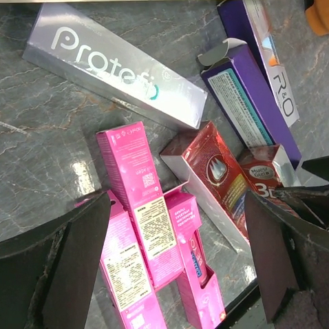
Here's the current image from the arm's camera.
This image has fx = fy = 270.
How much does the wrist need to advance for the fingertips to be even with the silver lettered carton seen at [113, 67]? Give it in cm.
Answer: It's 13 centimeters.
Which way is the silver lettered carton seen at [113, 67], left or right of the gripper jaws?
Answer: Left, no doubt.
